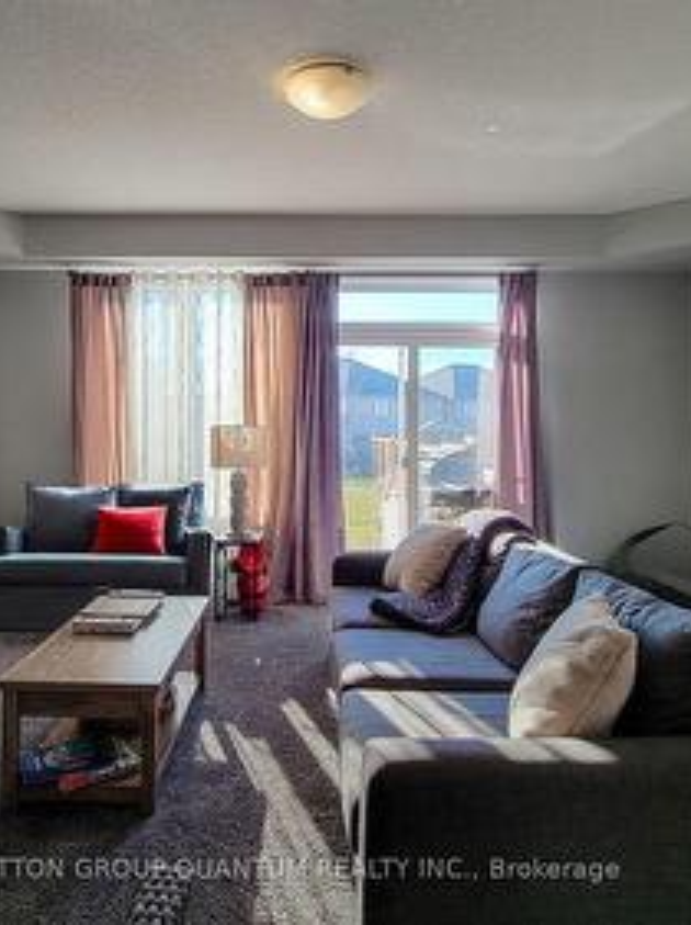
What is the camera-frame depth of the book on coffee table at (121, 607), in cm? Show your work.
Edge pixels: (83, 607), (160, 608)
Actual size parallel to the image plane ≈ 33.2 cm
Apparent size = √((160 - 83)² + (608 - 607)²) = 77 px
Focal length ≈ 760 px
Distance = focal length · actual size / apparent size = 760 · 33.2 / 77 = 327.7 cm
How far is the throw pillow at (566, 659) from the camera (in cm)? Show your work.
Edge pixels: (601, 594), (513, 737)
Actual size parallel to the image plane ≈ 38.1 cm
Apparent size = √((601 - 513)² + (737 - 594)²) = 168 px
Distance = focal length · actual size / apparent size = 760 · 38.1 / 168 = 172.4 cm
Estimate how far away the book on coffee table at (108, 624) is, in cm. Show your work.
Edge pixels: (70, 624), (144, 626)
Actual size parallel to the image plane ≈ 29.3 cm
Apparent size = √((144 - 70)² + (626 - 624)²) = 74 px
Distance = focal length · actual size / apparent size = 760 · 29.3 / 74 = 300.9 cm
